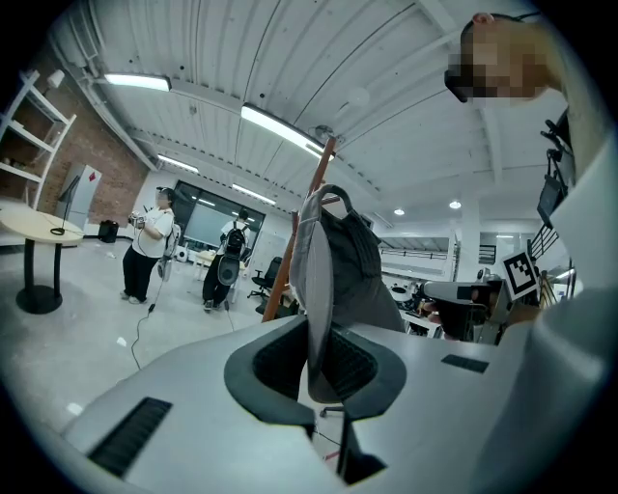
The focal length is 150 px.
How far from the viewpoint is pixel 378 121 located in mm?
1226

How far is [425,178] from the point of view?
1749 millimetres

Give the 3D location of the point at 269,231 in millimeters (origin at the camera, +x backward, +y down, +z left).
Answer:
(-5026, -514, 1350)

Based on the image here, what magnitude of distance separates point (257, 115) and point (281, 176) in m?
1.925

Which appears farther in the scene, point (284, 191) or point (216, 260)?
point (284, 191)

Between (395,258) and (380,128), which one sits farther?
(395,258)

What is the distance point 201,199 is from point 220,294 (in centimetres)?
368.5

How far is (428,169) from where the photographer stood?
155.8 cm

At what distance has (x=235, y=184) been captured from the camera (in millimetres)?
3322

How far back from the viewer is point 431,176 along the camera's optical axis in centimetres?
164.0

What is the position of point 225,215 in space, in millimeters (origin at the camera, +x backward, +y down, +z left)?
(-4504, -1020, 2803)

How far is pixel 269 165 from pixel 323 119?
166.8cm

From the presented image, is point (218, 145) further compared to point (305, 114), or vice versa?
point (218, 145)

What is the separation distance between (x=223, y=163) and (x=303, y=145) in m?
2.526

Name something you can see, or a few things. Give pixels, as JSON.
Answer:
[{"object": "cap", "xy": [348, 261]}]

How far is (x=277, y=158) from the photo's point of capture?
248.6 cm

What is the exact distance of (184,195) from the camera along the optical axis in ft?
12.642

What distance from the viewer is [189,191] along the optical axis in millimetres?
3919
